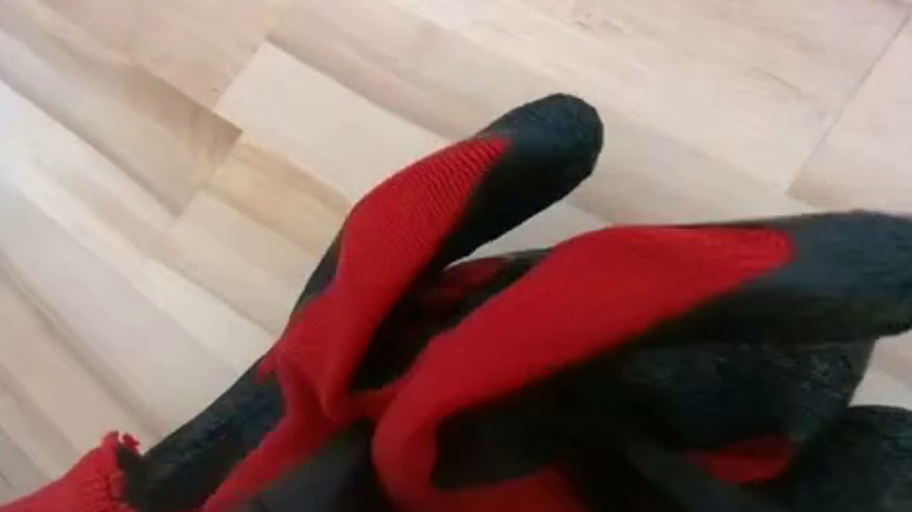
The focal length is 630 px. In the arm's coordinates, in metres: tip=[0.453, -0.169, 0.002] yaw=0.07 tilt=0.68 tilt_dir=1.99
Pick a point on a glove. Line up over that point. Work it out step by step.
Glove: pixel (546, 371)
Where the gripper would land: (483, 442)
Gap right in the image ≈ 0.014 m
Gap up in the image ≈ 0.004 m
Image right, in the arm's axes = (cos(yaw), sin(yaw)) = (cos(0.07), sin(0.07)) = (0.998, 0.070)
Image up, in the arm's axes = (-sin(yaw), cos(yaw)) = (-0.070, 0.998)
Move = gap right · image right + gap up · image up = 0.014 · (0.998, 0.070) + 0.004 · (-0.070, 0.998) = (0.014, 0.005) m
New position = tip + move = (0.453, -0.169) + (0.014, 0.005) = (0.467, -0.164) m
Length of the move = √(0.014² + 0.005²) = 0.015 m
Lined up to begin with (within 0.02 m)? 0.015 < 0.02, so yes
